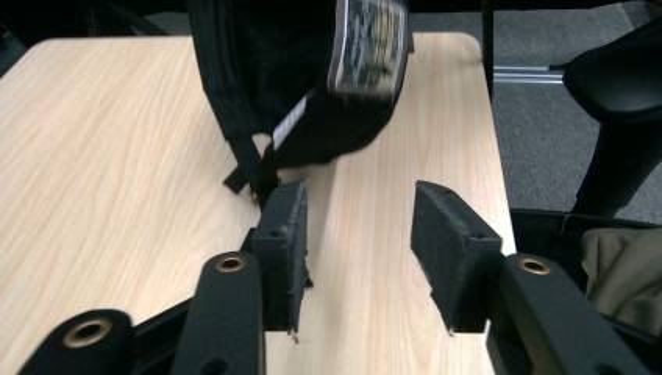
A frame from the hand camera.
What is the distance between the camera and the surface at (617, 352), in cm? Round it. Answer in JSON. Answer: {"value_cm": 5}
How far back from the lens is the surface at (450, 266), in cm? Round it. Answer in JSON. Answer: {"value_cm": 8}
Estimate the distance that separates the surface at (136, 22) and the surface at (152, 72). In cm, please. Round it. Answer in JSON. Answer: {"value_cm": 107}
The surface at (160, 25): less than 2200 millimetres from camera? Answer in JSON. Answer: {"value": true}
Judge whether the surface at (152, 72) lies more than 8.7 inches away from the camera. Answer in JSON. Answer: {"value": true}
